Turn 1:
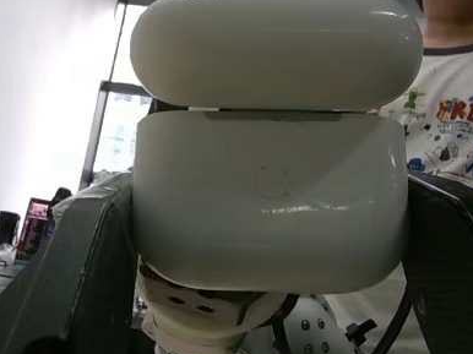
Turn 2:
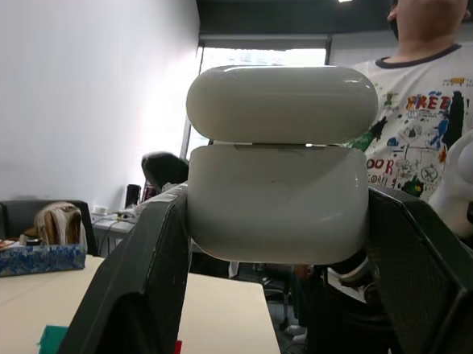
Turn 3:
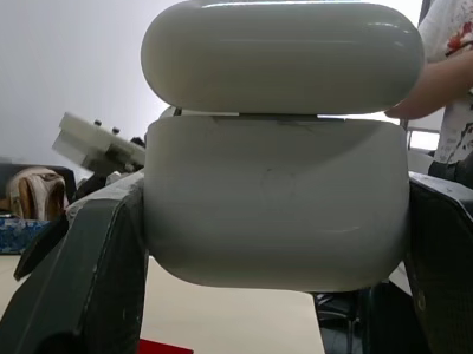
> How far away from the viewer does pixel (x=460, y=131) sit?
Roughly 837 mm.
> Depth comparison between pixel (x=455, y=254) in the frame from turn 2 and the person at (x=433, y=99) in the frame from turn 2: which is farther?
The person at (x=433, y=99) in the frame from turn 2 is further.
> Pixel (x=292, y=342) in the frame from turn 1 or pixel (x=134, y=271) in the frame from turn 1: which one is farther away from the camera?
Pixel (x=292, y=342) in the frame from turn 1 is further.
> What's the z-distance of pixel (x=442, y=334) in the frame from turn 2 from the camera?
Approximately 62 mm.
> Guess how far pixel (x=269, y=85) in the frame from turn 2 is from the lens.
Estimated at 81 mm.
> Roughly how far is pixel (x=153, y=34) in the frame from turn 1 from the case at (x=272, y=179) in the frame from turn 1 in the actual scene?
Close to 33 mm.
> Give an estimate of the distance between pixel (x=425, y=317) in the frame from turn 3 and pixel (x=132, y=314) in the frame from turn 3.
Straight line: 52 mm.
